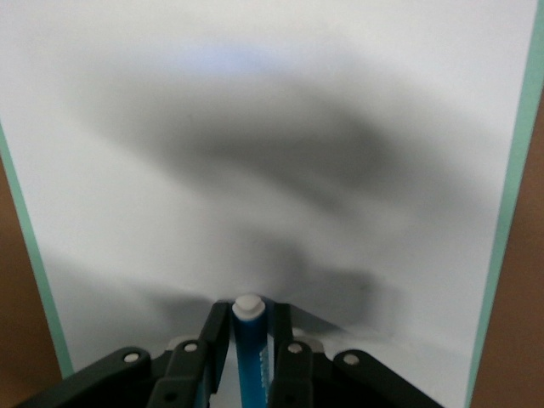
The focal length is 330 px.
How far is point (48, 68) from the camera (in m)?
0.14
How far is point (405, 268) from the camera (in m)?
0.14
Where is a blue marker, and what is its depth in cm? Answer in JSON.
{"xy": [251, 353], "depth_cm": 15.1}
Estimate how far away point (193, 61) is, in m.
0.13
